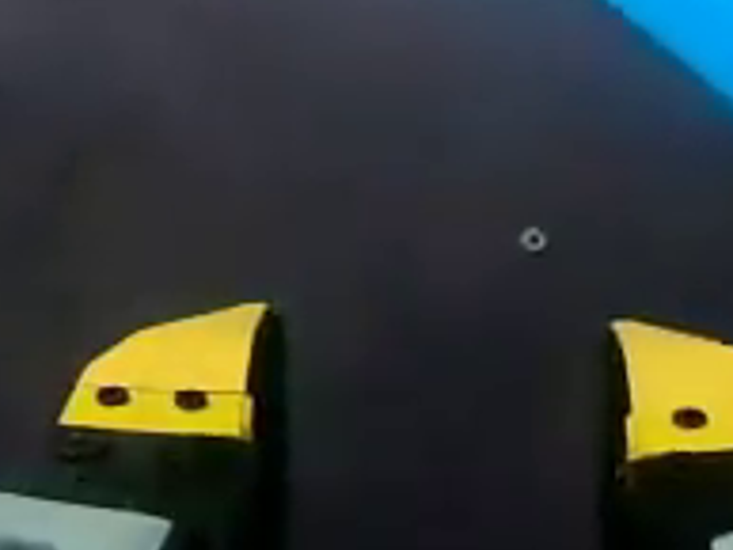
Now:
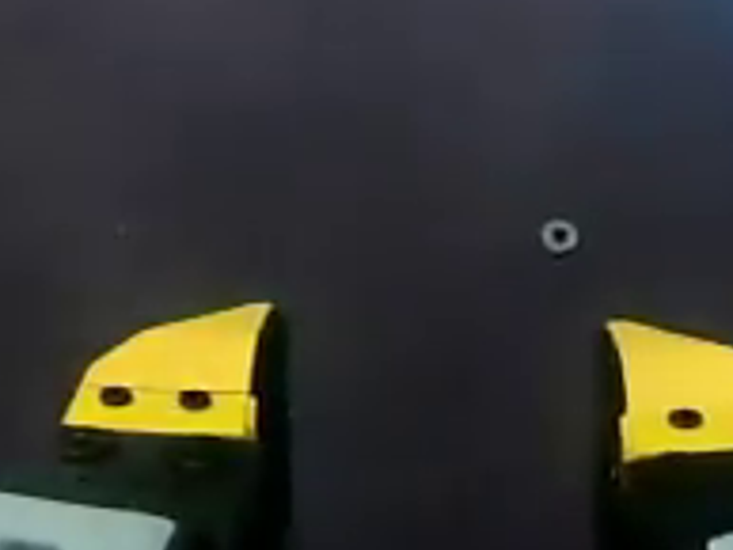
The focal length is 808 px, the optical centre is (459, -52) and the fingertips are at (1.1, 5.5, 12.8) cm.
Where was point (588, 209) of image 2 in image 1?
[547, 224]
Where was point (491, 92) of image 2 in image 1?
[449, 160]
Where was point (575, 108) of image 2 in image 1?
[517, 161]
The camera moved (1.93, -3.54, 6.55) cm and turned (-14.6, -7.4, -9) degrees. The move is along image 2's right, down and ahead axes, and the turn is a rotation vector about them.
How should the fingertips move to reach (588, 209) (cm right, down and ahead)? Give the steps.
Match in image 1: (547, 224)
Lens distortion: small
Corrected for the turn = (547, 224) rotated by (14.6, 7.4, 9) degrees = (620, 30)
Parallax in y = 30 - 209 = -179 px
Pixels from centre = 30 - (-52) = 82 px
Depth = (focal length * move down - pixels from centre * move ahead) / parallax = (808 * (-3.54) - 82 * 6.55) / (-179) = (-2860.32 - 537.1) / (-179) = -3397.42 / (-179) = 19.0 cm
Right of the camera: about 3.2 cm
Down from the camera: about 6.5 cm
From the fingertips = (right, down, depth) - fingertips = (3.2, 6.5, 19.0) - (1.1, 5.5, 12.8) = (2.1, 1.0, 6.2) cm
If I closed now, would that point be between the fingertips? no
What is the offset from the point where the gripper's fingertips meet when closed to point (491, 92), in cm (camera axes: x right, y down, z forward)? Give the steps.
Match in image 1: (449, 160)
Lens distortion: small
Corrected for the turn = (449, 160) rotated by (14.6, 7.4, 9) degrees = (536, -45)
Parallax in y = -45 - 92 = -137 px
Pixels from centre = -45 - (-52) = 7 px
Depth = (focal length * move down - pixels from centre * move ahead) / parallax = (808 * (-3.54) - 7 * 6.55) / (-137) = (-2860.32 - 45.85) / (-137) = -2906.17 / (-137) = 21.2 cm
Right of the camera = (x - centre x) * depth / focal length = (491 - 459) * 21.2 / 808 = 0.8 cm
Down from the camera = (y - centre y) * depth / focal length = (92 - (-52)) * 21.2 / 808 = 3.8 cm
From the fingertips = (right, down, depth) - fingertips = (0.8, 3.8, 21.2) - (1.1, 5.5, 12.8) = (-0.3, -1.7, 8.4) cm
If I closed now, would that point be between the fingertips? no
